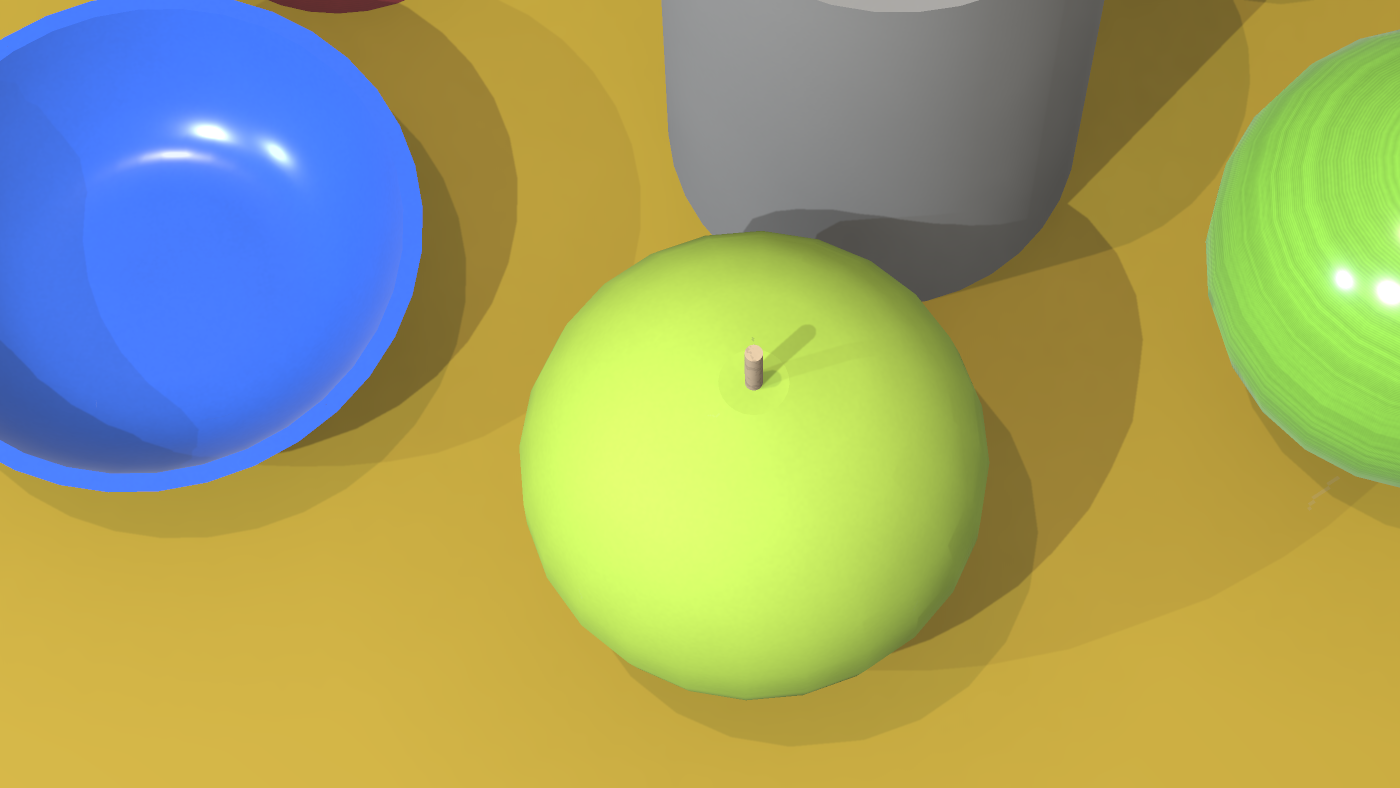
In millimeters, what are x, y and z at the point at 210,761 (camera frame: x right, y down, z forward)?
(-74, 56, 513)

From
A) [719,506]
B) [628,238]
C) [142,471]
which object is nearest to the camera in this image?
[719,506]

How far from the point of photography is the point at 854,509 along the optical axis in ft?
1.528

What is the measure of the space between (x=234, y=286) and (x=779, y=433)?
0.378 ft

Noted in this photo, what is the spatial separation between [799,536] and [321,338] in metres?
0.104

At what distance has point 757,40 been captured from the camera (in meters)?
0.471

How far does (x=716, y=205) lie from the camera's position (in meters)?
0.533

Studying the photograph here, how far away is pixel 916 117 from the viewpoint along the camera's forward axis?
48.0cm

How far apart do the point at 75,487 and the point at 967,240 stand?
145mm

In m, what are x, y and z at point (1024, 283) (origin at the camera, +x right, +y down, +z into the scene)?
(0.052, -0.018, 0.541)

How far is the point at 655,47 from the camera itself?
1.833ft

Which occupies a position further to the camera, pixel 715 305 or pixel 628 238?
pixel 628 238

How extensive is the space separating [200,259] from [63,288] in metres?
0.022

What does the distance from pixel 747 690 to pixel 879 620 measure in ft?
0.074

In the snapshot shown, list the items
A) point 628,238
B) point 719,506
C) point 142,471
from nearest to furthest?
1. point 719,506
2. point 142,471
3. point 628,238

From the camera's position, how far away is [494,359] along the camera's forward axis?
0.538 m

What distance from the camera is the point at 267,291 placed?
538 millimetres

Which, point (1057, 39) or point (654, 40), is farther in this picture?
point (654, 40)

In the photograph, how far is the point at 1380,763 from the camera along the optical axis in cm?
51.0

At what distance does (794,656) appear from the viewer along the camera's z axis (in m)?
0.475

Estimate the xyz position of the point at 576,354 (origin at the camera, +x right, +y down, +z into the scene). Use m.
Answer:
(-0.018, -0.006, 0.481)

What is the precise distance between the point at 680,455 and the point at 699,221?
89 millimetres
